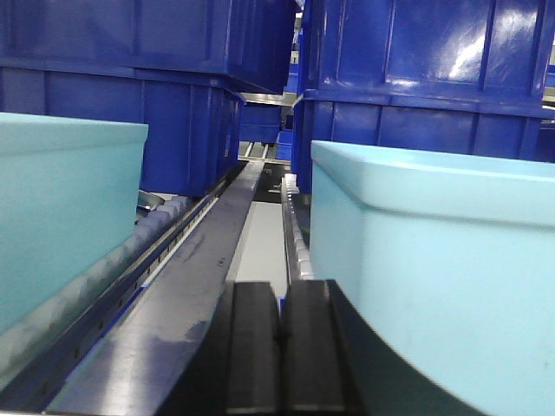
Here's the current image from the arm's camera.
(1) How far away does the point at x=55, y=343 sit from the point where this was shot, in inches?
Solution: Approximately 10.0 in.
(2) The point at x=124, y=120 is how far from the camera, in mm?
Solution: I'd estimate 503 mm.
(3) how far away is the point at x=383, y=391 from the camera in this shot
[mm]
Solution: Maybe 68 mm.
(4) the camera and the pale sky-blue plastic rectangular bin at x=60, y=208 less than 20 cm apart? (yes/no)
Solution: no
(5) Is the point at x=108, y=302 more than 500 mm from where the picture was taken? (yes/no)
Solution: no
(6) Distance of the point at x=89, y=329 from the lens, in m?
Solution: Approximately 0.283 m.
